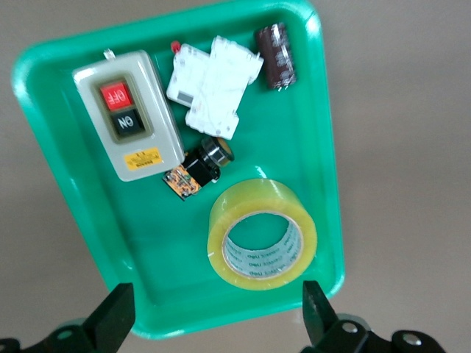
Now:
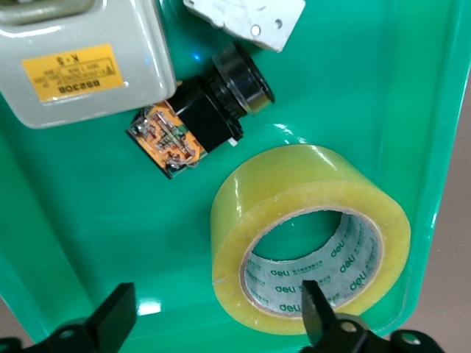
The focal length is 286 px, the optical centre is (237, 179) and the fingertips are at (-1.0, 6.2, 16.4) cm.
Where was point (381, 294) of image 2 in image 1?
[308, 262]
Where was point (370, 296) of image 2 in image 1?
[301, 263]
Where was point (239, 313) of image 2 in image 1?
[225, 275]
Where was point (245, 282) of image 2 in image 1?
[227, 256]
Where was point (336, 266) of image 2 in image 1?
[285, 250]
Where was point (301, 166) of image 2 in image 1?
[251, 190]
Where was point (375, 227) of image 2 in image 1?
[293, 221]
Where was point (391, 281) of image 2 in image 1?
[311, 253]
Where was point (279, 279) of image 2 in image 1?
[252, 259]
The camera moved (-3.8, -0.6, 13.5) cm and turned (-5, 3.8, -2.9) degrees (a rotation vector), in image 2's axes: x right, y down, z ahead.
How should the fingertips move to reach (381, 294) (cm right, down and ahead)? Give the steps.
Same point in image 1: (308, 262)
Lens distortion: small
Without the rotation = (308, 262) rotated by (5, -3.8, 2.9) degrees = (283, 237)
Shift in x = 283 - 381 = -98 px
Pixels from centre = 283 - 237 = 46 px
Depth = (focal length × move right - pixels from centre × move ahead) / shift = (286 × (-3.8) - 46 × 13.5) / (-98) = (-1086.8 - 621) / (-98) = -1707.8 / (-98) = 17.4 cm
Right of the camera = (x - centre x) × depth / focal length = (381 - 237) × 17.4 / 286 = 8.8 cm
Down from the camera = (y - centre y) × depth / focal length = (294 - 179) × 17.4 / 286 = 7.0 cm
Offset = (right, down, depth) - fingertips = (8.8, 7.0, 17.4) - (-1.0, 6.2, 16.4) = (9.8, 0.8, 1.0) cm
Would the fingertips close on that exact spot? no
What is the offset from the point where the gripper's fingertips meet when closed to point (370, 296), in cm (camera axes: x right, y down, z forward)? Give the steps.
Same point in image 1: (301, 263)
Lens distortion: small
Without the rotation = (301, 263) rotated by (5, -3.8, 2.9) degrees = (277, 238)
Shift in x = 277 - 370 = -93 px
Pixels from centre = 277 - 237 = 40 px
Depth = (focal length × move right - pixels from centre × move ahead) / shift = (286 × (-3.8) - 40 × 13.5) / (-93) = (-1086.8 - 540) / (-93) = -1626.8 / (-93) = 17.5 cm
Right of the camera = (x - centre x) × depth / focal length = (370 - 237) × 17.5 / 286 = 8.1 cm
Down from the camera = (y - centre y) × depth / focal length = (296 - 179) × 17.5 / 286 = 7.2 cm
Offset = (right, down, depth) - fingertips = (8.1, 7.2, 17.5) - (-1.0, 6.2, 16.4) = (9.1, 1.0, 1.1) cm
Would the fingertips close on that exact spot? no
